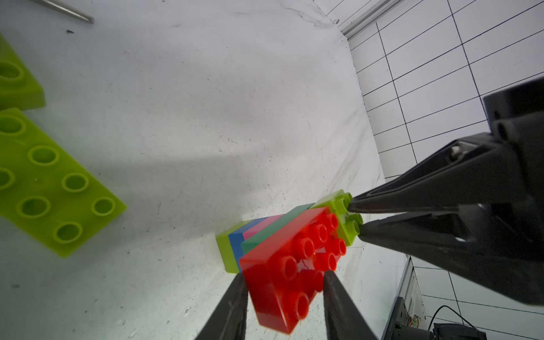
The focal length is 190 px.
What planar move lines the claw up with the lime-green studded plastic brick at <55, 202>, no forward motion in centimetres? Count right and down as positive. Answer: (-10.7, -3.5)
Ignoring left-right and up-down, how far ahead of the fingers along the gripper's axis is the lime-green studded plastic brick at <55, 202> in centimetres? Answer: 1.2
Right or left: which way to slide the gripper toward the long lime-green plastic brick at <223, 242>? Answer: left
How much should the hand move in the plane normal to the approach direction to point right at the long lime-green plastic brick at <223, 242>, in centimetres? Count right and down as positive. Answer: (-4.7, 3.1)
